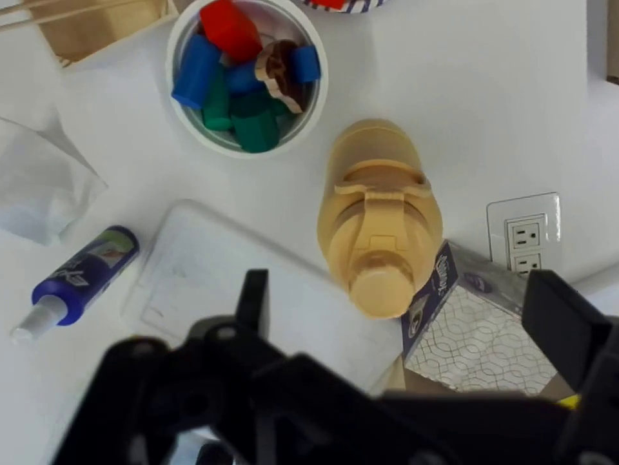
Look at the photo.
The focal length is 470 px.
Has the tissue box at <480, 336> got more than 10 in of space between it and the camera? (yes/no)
Yes.
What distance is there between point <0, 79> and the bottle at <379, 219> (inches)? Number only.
18.7
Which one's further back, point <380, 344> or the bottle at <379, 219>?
point <380, 344>
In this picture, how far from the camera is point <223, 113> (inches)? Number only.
17.6
